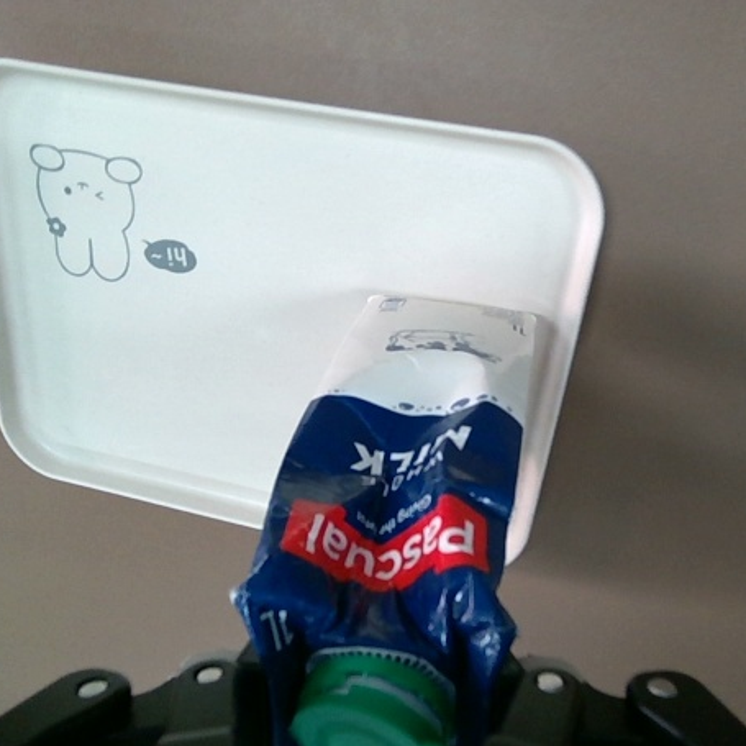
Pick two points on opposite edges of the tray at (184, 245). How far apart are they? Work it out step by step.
Physical span ≈ 22.6 cm
Opposite edges: (227, 518), (288, 101)
Span in pixels = √((288 - 227)² + (518 - 101)²) = 421 px
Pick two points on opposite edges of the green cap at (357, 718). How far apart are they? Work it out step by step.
Physical span ≈ 2.9 cm
Opposite edges: (294, 718), (451, 718)
Span in pixels = 451 - 294 = 157 px
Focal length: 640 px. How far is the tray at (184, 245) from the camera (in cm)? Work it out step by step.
Distance from the camera = focal length · physical span / span in pixels = 640 · 22.6 / 421 = 34.4 cm
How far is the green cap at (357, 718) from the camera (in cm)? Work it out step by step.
Distance from the camera = focal length · physical span / span in pixels = 640 · 2.9 / 157 = 11.8 cm
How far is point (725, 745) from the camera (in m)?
0.093
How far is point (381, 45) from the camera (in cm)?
26.8
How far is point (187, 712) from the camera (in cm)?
10.4
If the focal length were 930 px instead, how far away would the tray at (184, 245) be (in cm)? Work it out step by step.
Distance from the camera = focal length · physical span / span in pixels = 930 · 22.6 / 421 = 49.9 cm
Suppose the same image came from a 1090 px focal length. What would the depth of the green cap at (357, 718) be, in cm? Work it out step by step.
Distance from the camera = focal length · physical span / span in pixels = 1090 · 2.9 / 157 = 20.1 cm
